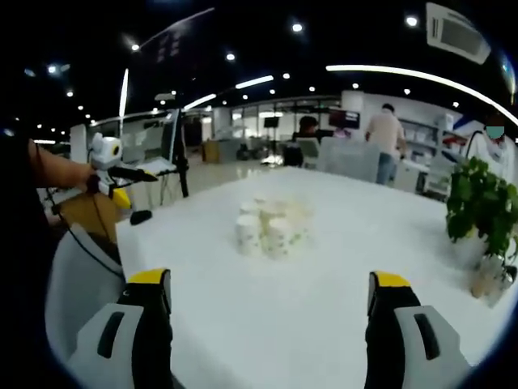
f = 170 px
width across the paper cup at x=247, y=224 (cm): 5.2
